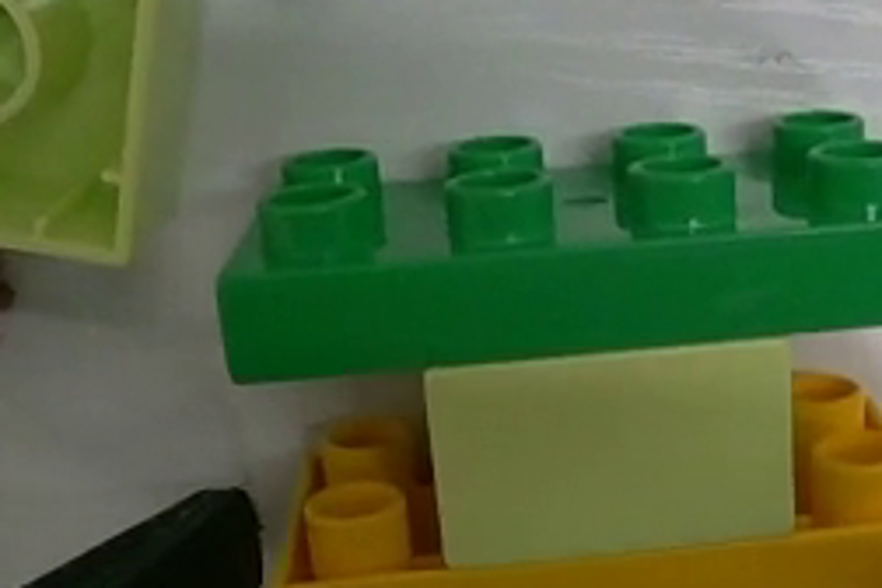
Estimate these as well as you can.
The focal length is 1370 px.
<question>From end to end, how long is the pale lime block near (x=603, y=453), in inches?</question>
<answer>1.2 inches</answer>
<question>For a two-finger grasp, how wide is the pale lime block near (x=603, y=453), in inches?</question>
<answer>0.7 inches</answer>
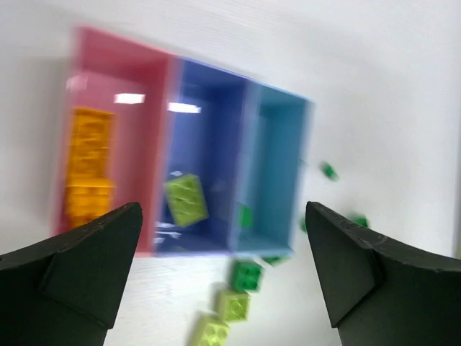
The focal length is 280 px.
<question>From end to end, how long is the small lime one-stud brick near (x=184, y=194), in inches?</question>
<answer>2.0 inches</answer>
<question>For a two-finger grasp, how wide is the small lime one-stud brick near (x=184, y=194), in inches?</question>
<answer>1.4 inches</answer>
